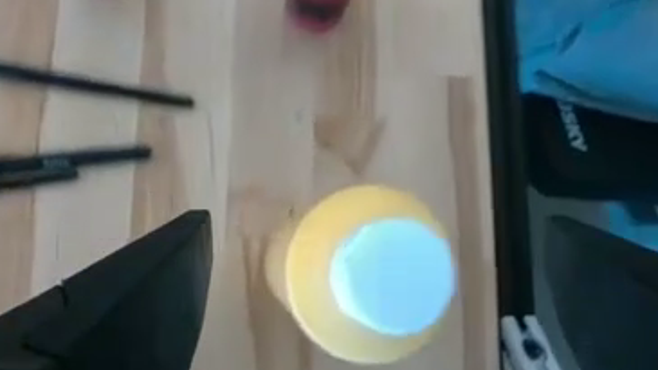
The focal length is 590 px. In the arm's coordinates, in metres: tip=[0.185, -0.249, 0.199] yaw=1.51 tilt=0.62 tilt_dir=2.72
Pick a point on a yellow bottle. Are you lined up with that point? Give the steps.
Yellow bottle: at (365, 278)
Spot straight below the gripper: (346, 242)
Offset right in the picture ≈ 0.004 m
Offset up in the picture ≈ -0.008 m
Picture right, in the arm's axes = (cos(yaw), sin(yaw)) = (cos(1.51), sin(1.51)) = (0.061, 0.998)
Picture up, in the arm's axes = (-sin(yaw), cos(yaw)) = (-0.998, 0.061)
Move = offset right × picture right + offset up × picture up = 0.004 × (0.061, 0.998) + (-0.008) × (-0.998, 0.061) = (0.008, 0.004) m
Target = tip + move = (0.185, -0.249) + (0.008, 0.004) = (0.193, -0.245) m
Distance to move = √(0.008² + 0.004²) = 0.009 m
Lined up (within 0.02 m)? 0.009 < 0.02, so yes
